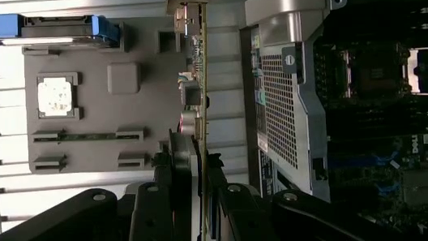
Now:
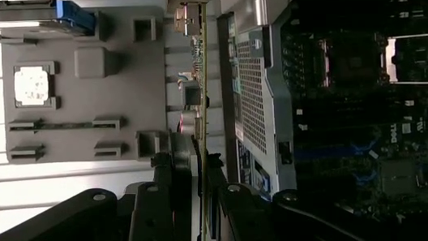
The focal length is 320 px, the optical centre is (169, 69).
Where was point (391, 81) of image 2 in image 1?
[412, 92]
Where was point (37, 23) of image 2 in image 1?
[71, 39]
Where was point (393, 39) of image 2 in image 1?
[415, 50]
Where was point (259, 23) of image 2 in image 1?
[293, 40]
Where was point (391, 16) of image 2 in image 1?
[413, 27]
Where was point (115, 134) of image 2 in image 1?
[138, 145]
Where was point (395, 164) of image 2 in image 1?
[416, 174]
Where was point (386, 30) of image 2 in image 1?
[408, 41]
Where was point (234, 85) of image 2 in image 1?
[257, 96]
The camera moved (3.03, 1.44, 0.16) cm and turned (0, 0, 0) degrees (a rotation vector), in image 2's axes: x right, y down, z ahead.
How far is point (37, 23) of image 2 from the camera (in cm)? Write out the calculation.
Match in image 1: (71, 39)
Lens distortion: small
With the camera's turn undone = (71, 39) rotated by (0, 0, 0) degrees = (71, 39)
Disparity in x = 71 − 37 = 34 px
Pixels from centre = 71 − 169 = -98 px
Depth = (focal length × move right − pixels from centre × move ahead) ÷ disparity = (320 × 3.03 − (-98) × 0.16) ÷ 34 = (969.6 − (-15.68)) ÷ 34 = 985.28 ÷ 34 = 29.0 cm
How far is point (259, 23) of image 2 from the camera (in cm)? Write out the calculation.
Match in image 1: (293, 40)
Lens distortion: small
With the camera's turn undone = (293, 40) rotated by (0, 0, 0) degrees = (293, 40)
Disparity in x = 293 − 259 = 34 px
Pixels from centre = 293 − 169 = 124 px
Depth = (focal length × move right − pixels from centre × move ahead) ÷ disparity = (320 × 3.03 − 124 × 0.16) ÷ 34 = (969.6 − 19.84) ÷ 34 = 949.76 ÷ 34 = 27.9 cm
